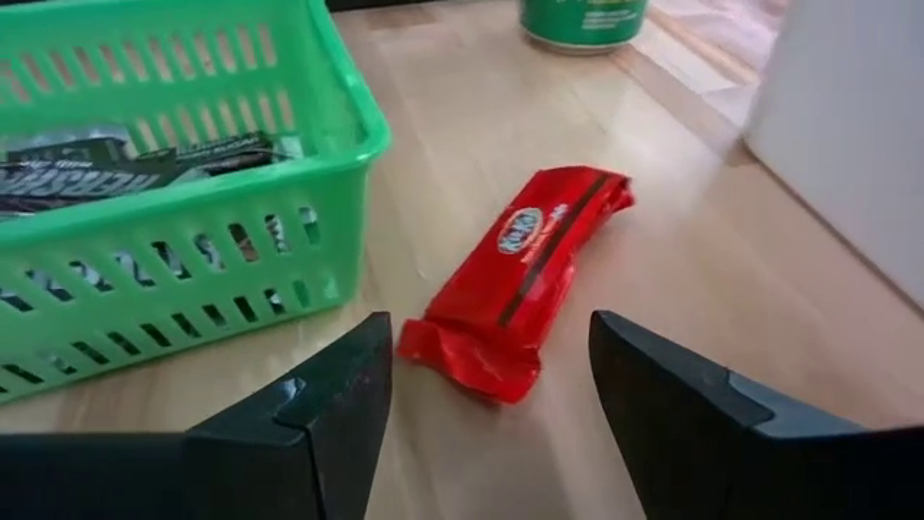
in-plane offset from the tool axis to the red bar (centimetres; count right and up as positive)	(0.6, 0.9)
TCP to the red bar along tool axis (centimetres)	1.8
